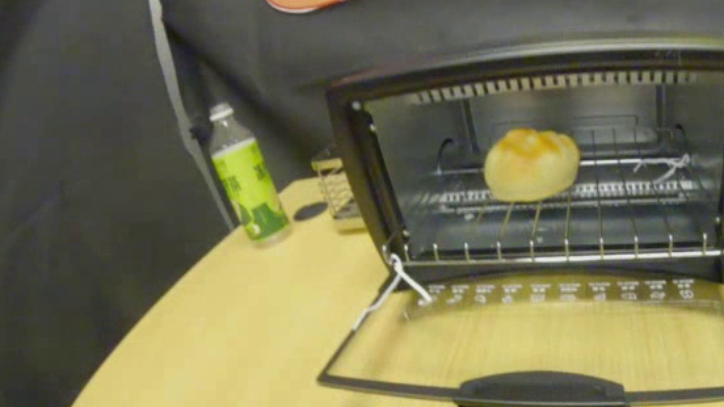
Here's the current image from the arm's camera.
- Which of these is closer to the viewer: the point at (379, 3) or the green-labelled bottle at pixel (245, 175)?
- The green-labelled bottle at pixel (245, 175).
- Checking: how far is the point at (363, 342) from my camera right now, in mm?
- Roughly 311 mm.
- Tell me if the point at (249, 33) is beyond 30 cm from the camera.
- Yes.
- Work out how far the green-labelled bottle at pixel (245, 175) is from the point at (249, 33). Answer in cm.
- Roughly 39.8 cm.
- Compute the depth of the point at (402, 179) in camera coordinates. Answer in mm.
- Roughly 323 mm.
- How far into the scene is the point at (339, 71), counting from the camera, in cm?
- Roughly 68.3 cm.
